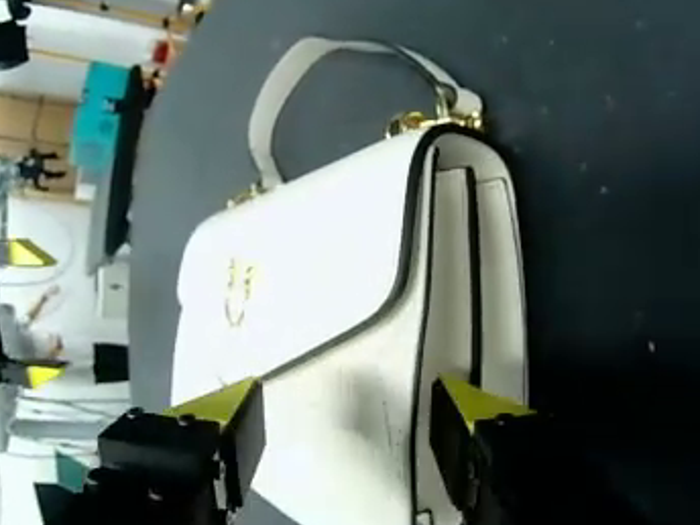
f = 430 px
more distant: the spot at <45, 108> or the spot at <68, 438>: the spot at <45, 108>
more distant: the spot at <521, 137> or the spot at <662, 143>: the spot at <521, 137>
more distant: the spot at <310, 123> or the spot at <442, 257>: the spot at <310, 123>
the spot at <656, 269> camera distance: 10.0 cm
